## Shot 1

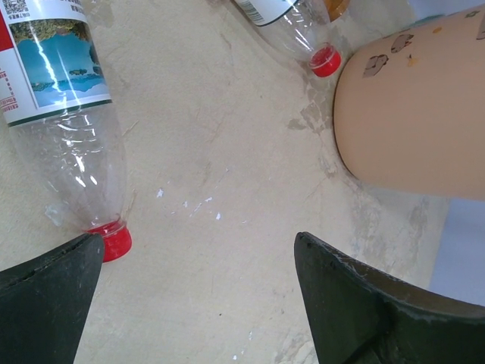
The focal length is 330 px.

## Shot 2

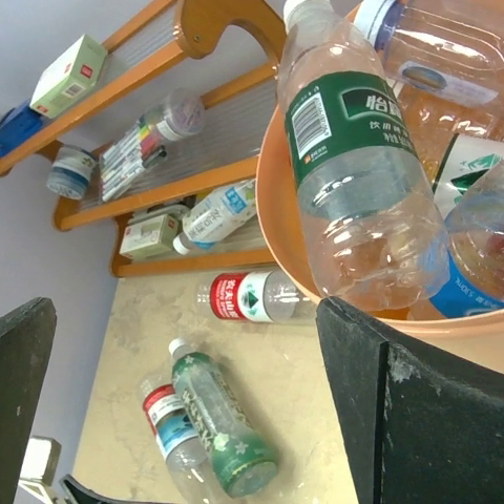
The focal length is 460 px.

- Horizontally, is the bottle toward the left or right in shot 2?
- Right
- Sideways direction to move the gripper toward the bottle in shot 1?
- Left
